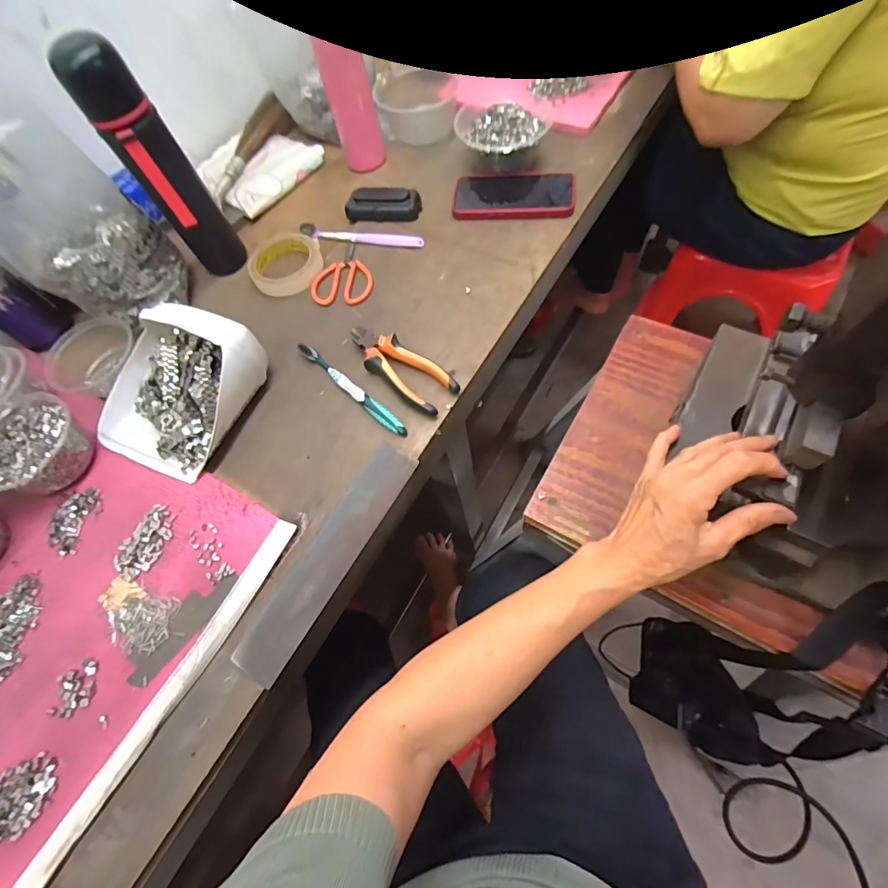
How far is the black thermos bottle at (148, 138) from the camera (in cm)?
51.9
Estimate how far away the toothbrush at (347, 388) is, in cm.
51.3
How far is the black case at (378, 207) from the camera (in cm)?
63.6
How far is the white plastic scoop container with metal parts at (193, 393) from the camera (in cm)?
49.3
